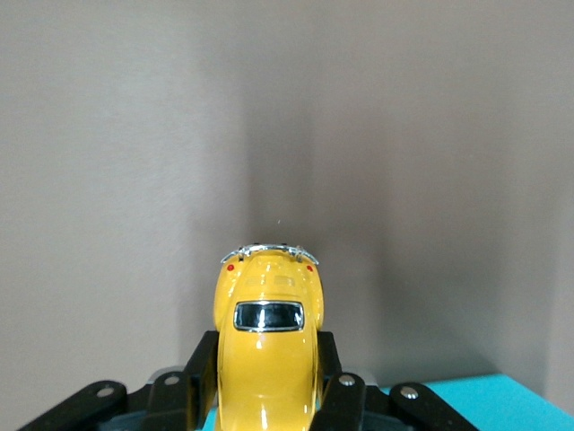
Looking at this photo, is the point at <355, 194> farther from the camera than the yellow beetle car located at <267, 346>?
Yes
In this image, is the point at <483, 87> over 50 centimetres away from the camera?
No
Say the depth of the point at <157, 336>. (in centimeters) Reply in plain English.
The point at <157, 336> has a depth from the camera of 25.9 centimetres.
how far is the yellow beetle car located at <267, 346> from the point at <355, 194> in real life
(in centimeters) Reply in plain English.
A string stretched from the point at <355, 194> to the yellow beetle car located at <267, 346> would measure 16.9 centimetres.
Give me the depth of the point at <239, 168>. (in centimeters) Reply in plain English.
The point at <239, 168> lies at roughly 25.2 centimetres from the camera.
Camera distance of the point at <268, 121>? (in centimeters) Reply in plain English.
Looking through the camera, the point at <268, 121> is about 25.1 centimetres away.
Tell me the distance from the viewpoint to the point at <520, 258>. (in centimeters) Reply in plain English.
Along the camera's viewing axis, the point at <520, 258> is 30.3 centimetres out.
